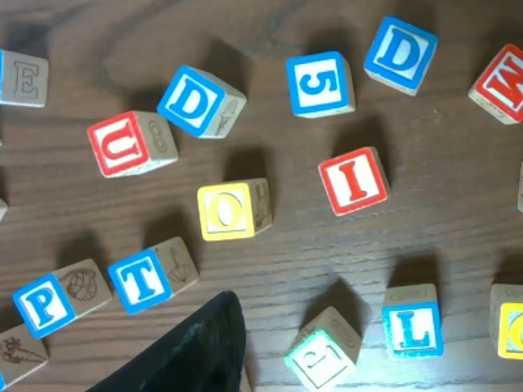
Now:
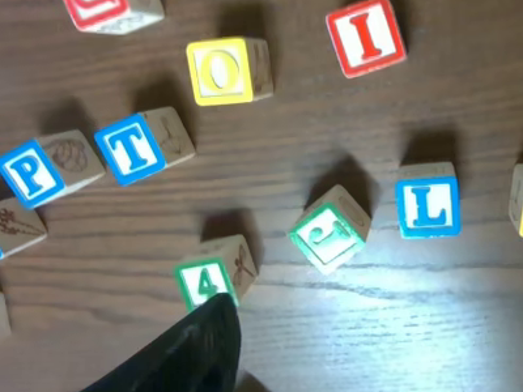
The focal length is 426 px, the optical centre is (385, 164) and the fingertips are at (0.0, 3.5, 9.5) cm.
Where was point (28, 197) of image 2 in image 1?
[38, 328]
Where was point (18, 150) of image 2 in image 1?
[36, 283]
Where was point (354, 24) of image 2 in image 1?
[343, 170]
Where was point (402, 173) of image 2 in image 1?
[388, 295]
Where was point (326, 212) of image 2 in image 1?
[319, 336]
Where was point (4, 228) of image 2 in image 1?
[9, 357]
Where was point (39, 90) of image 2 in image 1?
[60, 223]
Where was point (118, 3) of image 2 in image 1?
[140, 154]
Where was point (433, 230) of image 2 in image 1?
[418, 351]
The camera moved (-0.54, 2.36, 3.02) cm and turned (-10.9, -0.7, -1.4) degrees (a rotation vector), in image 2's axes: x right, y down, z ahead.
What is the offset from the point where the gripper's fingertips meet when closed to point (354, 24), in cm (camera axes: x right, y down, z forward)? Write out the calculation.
Same point in image 1: (343, 170)
Lens distortion: small
Without the rotation = (343, 170) rotated by (10.9, 0.7, 1.4) degrees = (349, 87)
Shift in y = 87 − 24 = 63 px
Pixels from centre = 87 − 164 = -77 px
Depth = (focal length × move down − pixels from centre × move ahead) / shift = (426 × 2.36 − (-77) × 3.02) / 63 = (1005.36 − (-232.54)) / 63 = 1237.9 / 63 = 19.6 cm
Right of the camera = (x − centre x) × depth / focal length = (354 − 385) × 19.6 / 426 = -1.4 cm
Down from the camera = (y − centre y) × depth / focal length = (24 − 164) × 19.6 / 426 = -6.4 cm
Offset = (right, down, depth) − fingertips = (-1.4, -6.4, 19.6) − (0.0, 3.5, 9.5) = (-1.4, -9.9, 10.1) cm
Between the fingers? no
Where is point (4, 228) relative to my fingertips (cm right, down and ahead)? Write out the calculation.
Same point in image 1: (9, 357)
Lens distortion: small
Without the rotation = (9, 357) rotated by (10.9, 0.7, 1.4) degrees = (37, 256)
Shift in x = 37 − 4 = 33 px
Pixels from centre = 37 − 385 = -348 px
Depth = (focal length × move right − pixels from centre × move ahead) / shift = (426 × (-0.54) − (-348) × 3.02) / 33 = (-230.04 − (-1050.96)) / 33 = 820.92 / 33 = 24.9 cm
Right of the camera ≈ -22.6 cm
Down from the camera ≈ 3.8 cm
Offset = (right, down, depth) − fingertips = (-22.6, 3.8, 24.9) − (0.0, 3.5, 9.5) = (-22.6, 0.3, 15.4) cm
Between the fingers? no
